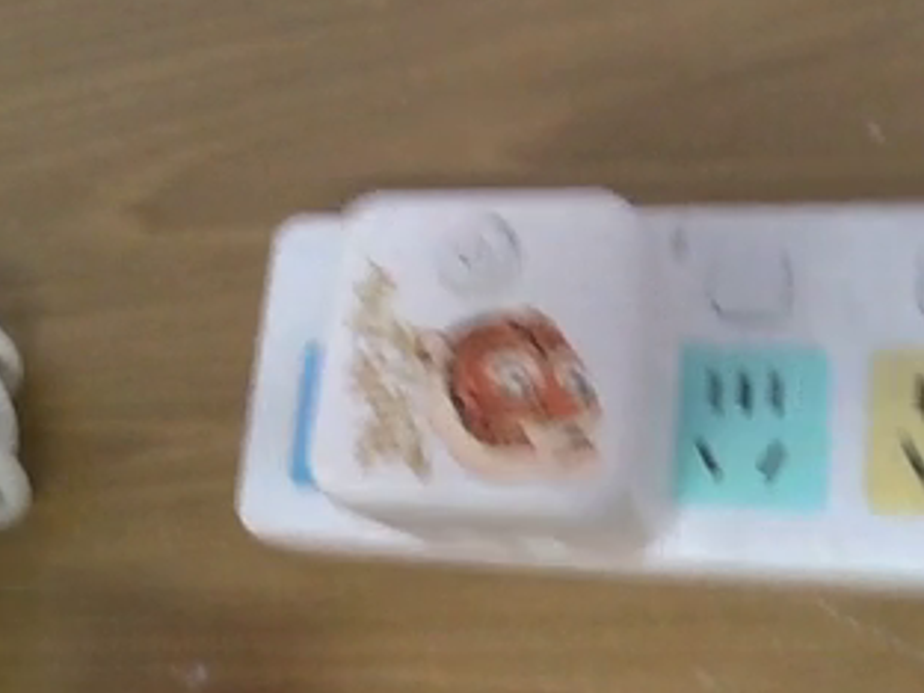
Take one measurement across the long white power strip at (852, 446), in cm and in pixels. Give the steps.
Real span ~ 8.0 cm
Endpoints: (852, 205), (852, 584)
Span in the image = 584 - 205 = 379 px
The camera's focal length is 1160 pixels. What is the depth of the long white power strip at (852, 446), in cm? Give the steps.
Distance = focal length * real span / span in the image = 1160 * 8.0 / 379 = 24.5 cm
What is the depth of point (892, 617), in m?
0.253
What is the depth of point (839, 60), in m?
0.284
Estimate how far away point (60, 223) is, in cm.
33.3
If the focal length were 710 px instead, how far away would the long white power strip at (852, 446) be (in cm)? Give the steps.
Distance = focal length * real span / span in the image = 710 * 8.0 / 379 = 15.0 cm
